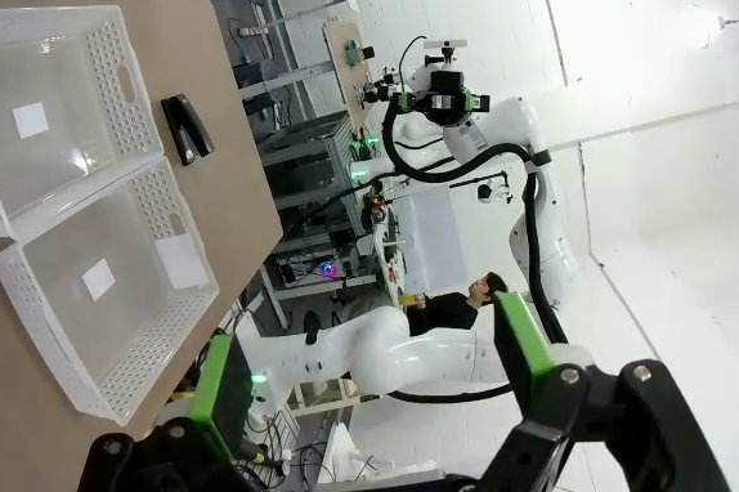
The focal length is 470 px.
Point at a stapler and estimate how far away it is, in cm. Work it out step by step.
Pixel: (184, 126)
Edge pixels: (171, 134), (202, 121)
Size in the image = sqrt((202 - 171)**2 + (134 - 121)**2) = 34 px
True size ~ 5.6 cm
Depth = focal length * true size / size in the image = 470 * 5.6 / 34 = 77.4 cm
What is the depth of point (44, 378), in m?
0.39
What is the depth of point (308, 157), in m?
2.51
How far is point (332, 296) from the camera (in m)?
2.98
